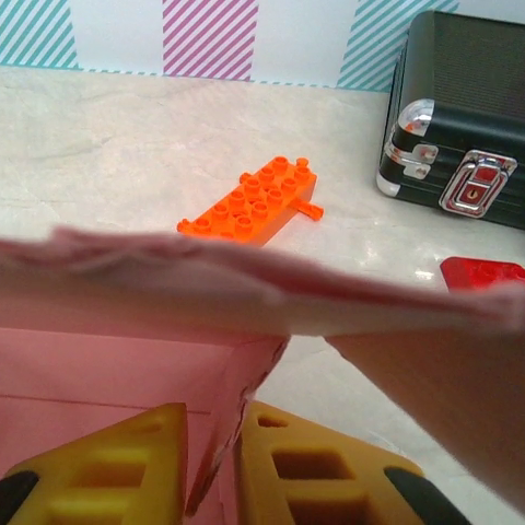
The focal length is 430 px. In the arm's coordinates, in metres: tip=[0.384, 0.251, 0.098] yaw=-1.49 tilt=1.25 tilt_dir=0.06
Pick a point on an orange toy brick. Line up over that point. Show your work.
Orange toy brick: at (268, 197)
Going straight down, the gripper lands: below the image
Gap right in the image ≈ 0.039 m
Gap up in the image ≈ 0.163 m
Image right, in the arm's axes = (cos(yaw), sin(yaw)) = (cos(-1.49), sin(-1.49)) = (0.081, -0.997)
Image up, in the arm's axes = (-sin(yaw), cos(yaw)) = (0.997, 0.081)
Move = gap right * image right + gap up * image up = 0.039 * (0.081, -0.997) + 0.163 * (0.997, 0.081) = (0.166, -0.026) m
Goal = tip + move = (0.384, 0.251) + (0.166, -0.026) = (0.550, 0.225) m
Length of the move = sqrt(0.166^2 + (-0.026)^2) = 0.168 m
Lined up before the move (within 0.02 m)? 0.168 >= 0.02, so no
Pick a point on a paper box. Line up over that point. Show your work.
Paper box: at (1, 349)
Going straight down, the gripper lands: below the image
Gap right in the image ≈ -0.072 m
Gap up in the image ≈ 0.045 m
Image right, in the arm's axes = (cos(yaw), sin(yaw)) = (cos(-1.49), sin(-1.49)) = (0.081, -0.997)
Image up, in the arm's axes = (-sin(yaw), cos(yaw)) = (0.997, 0.081)
Move = gap right * image right + gap up * image up = -0.072 * (0.081, -0.997) + 0.045 * (0.997, 0.081) = (0.039, 0.075) m
Goal = tip + move = (0.384, 0.251) + (0.039, 0.075) = (0.423, 0.326) m
Length of the move = sqrt(0.039^2 + 0.075^2) = 0.085 m
Lined up before the move (within 0.02 m)? 0.085 >= 0.02, so no
